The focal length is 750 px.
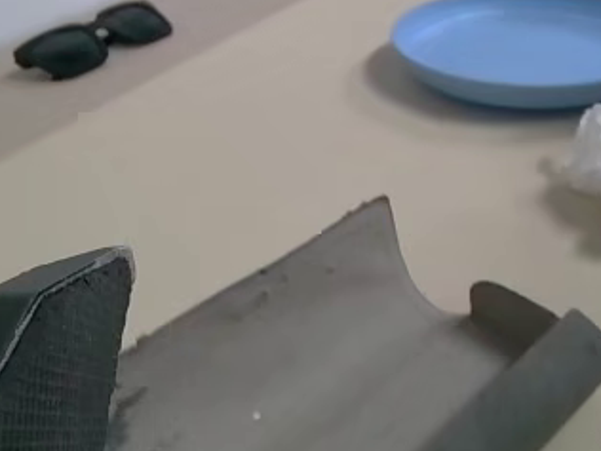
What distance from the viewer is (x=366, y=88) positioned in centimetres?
50.2

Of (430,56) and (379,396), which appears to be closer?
(379,396)

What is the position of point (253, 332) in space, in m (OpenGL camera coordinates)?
(-0.018, -0.041, -0.291)

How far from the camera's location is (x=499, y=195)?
37.4 cm

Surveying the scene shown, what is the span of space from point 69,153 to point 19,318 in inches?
16.27

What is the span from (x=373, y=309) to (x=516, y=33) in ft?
1.072

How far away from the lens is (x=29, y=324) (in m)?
0.073

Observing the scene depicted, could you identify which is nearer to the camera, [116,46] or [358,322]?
[358,322]

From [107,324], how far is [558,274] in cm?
25.9

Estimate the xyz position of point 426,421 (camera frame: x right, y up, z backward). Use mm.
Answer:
(43, -67, -254)

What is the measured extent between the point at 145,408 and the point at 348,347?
79 mm

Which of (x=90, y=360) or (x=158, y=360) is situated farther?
(x=158, y=360)

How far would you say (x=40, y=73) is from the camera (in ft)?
1.966

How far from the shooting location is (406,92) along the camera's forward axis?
490mm

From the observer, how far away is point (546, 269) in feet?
1.048

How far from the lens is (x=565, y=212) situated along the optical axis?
1.165ft

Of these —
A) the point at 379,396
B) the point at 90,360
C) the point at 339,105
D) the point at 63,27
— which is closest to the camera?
the point at 90,360

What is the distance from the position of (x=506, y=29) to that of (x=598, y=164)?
240mm

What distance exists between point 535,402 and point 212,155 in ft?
0.862

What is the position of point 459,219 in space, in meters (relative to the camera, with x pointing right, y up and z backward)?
(0.076, 0.003, -0.357)

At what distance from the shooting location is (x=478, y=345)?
281 millimetres

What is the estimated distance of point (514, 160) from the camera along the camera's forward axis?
0.400 metres

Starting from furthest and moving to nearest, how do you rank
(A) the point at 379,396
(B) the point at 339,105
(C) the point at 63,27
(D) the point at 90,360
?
(C) the point at 63,27 → (B) the point at 339,105 → (A) the point at 379,396 → (D) the point at 90,360
